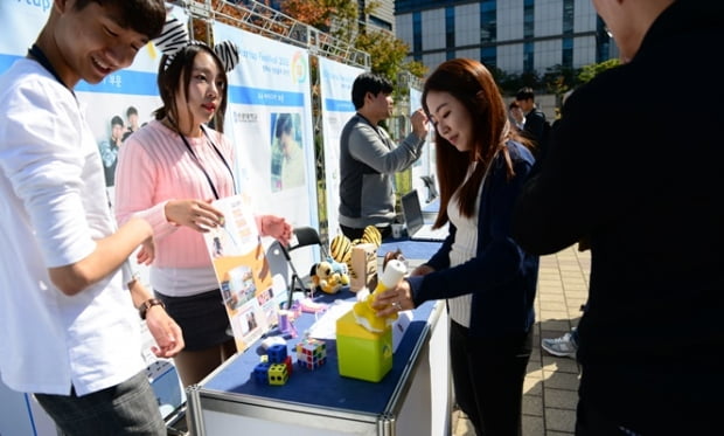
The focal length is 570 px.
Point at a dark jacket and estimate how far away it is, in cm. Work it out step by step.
Location: (491, 261)
Edge pixels: (477, 336), (512, 142)
Span in the image = √((512 − 477)² + (336 − 142)²) = 197 px
Real span ≈ 45.6 cm
Distance from the camera = focal length × real span ÷ span in the image = 570 × 45.6 ÷ 197 = 131.9 cm
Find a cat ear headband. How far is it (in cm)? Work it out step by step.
Location: (182, 40)
Edge pixels: (159, 35), (238, 57)
Span in the image = √((238 − 159)² + (57 − 35)²) = 82 px
Real span ≈ 24.2 cm
Distance from the camera = focal length × real span ÷ span in the image = 570 × 24.2 ÷ 82 = 168.2 cm
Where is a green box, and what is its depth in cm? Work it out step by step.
Location: (362, 350)
Edge pixels: (338, 319), (383, 376)
Span in the image = √((383 − 338)² + (376 − 319)²) = 73 px
Real span ≈ 16.4 cm
Distance from the camera = focal length × real span ÷ span in the image = 570 × 16.4 ÷ 73 = 128.1 cm
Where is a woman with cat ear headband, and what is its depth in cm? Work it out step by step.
Location: (186, 194)
Edge pixels: (179, 22), (193, 383)
Span in the image = √((193 − 179)² + (383 − 22)²) = 361 px
Real span ≈ 94.9 cm
Distance from the camera = focal length × real span ÷ span in the image = 570 × 94.9 ÷ 361 = 149.8 cm
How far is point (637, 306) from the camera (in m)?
0.836
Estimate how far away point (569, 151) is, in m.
0.834
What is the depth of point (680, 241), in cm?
79.5
